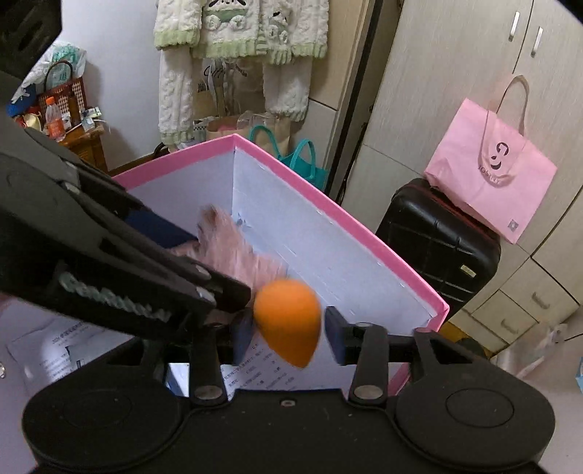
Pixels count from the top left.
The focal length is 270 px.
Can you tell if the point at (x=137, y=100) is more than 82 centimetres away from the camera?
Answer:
yes
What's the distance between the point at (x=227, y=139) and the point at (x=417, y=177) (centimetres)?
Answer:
75.0 centimetres
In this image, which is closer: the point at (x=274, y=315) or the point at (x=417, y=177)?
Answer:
the point at (x=274, y=315)
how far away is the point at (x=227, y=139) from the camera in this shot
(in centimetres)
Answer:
20.5 centimetres
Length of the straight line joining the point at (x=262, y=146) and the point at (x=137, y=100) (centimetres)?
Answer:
74.6 centimetres
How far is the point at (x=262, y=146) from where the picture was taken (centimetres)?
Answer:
96.1 centimetres
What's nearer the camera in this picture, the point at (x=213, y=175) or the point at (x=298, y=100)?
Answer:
the point at (x=213, y=175)
